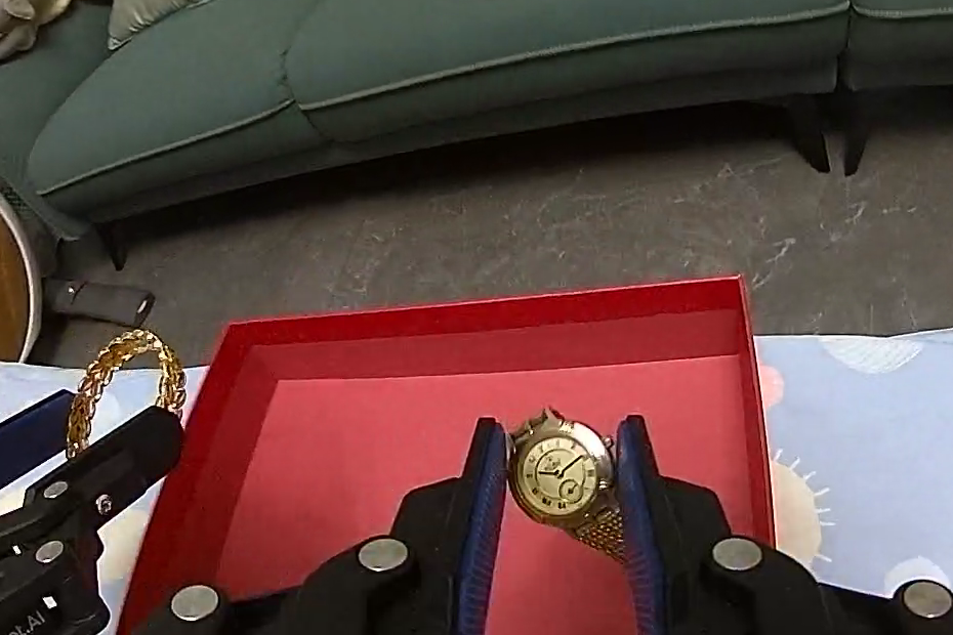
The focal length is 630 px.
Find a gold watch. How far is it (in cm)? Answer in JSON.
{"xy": [560, 472], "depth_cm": 11.9}
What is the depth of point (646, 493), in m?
0.096
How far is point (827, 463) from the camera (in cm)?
21.4
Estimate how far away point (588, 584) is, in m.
0.207
